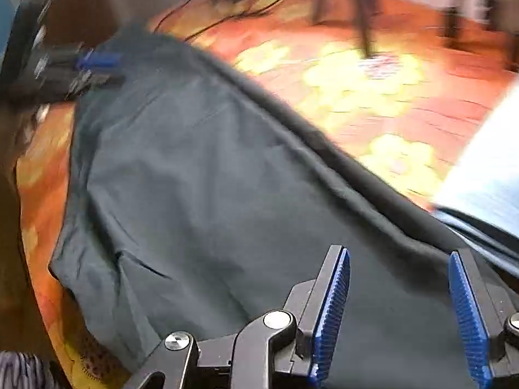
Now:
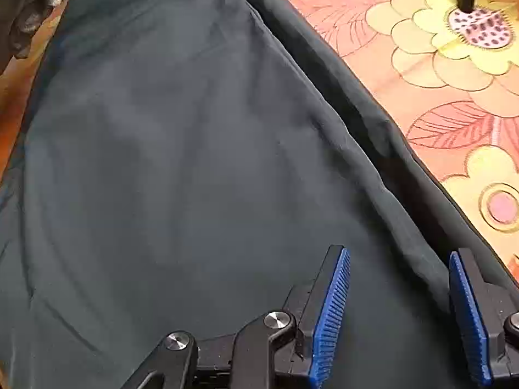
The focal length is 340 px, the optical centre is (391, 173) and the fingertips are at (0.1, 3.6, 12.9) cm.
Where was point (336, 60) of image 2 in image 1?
[287, 108]
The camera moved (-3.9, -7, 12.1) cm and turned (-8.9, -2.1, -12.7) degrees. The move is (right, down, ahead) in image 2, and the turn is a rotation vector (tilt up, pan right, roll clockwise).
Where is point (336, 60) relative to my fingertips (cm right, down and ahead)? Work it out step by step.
Match in image 1: (287, 108)
Lens distortion: too large to triangulate
Depth by eye: about 19.9 cm
Right of the camera: about -3.4 cm
Down from the camera: about -6.9 cm
From the fingertips = (right, down, depth) - fingertips = (-3.4, -6.9, 19.9) - (0.1, 3.6, 12.9) = (-3.5, -10.5, 7.0) cm
Between the fingers? no
